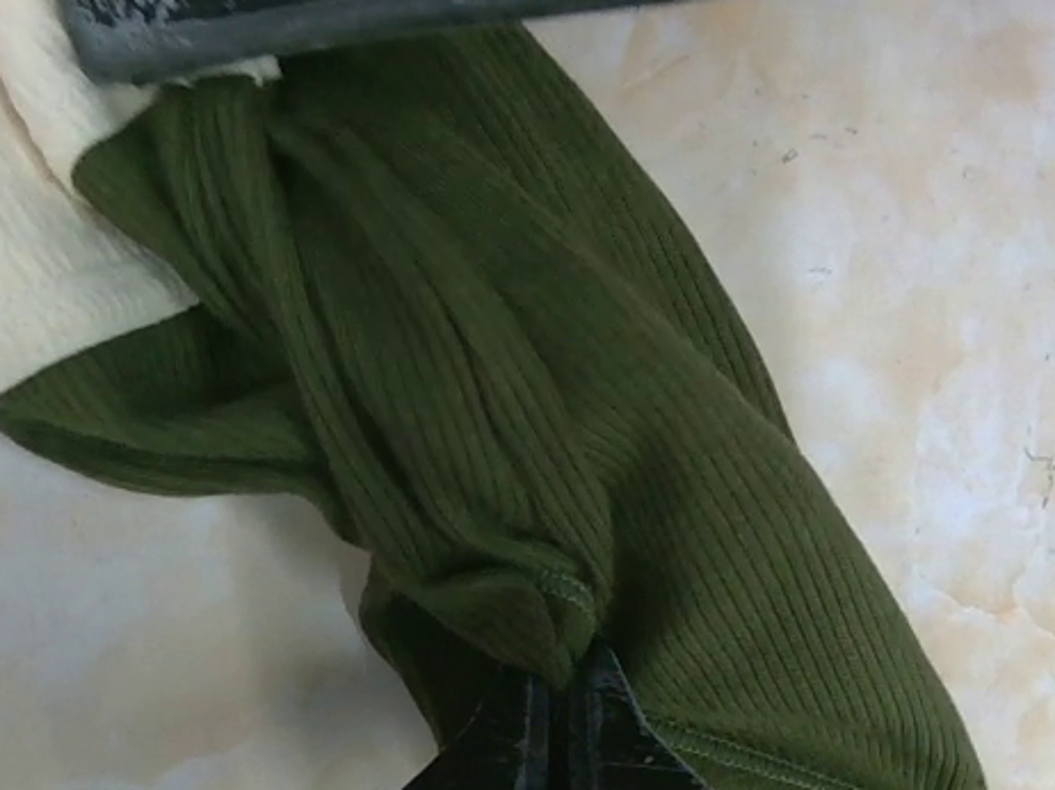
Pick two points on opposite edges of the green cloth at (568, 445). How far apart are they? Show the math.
Physical size ~ 15.4 cm
Endpoints: (122, 133), (958, 718)
Size in the image = sqrt((958 - 122)**2 + (718 - 133)**2) = 1020 px
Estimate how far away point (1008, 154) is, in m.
0.188
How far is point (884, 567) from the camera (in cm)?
18.3
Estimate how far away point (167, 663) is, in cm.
13.2
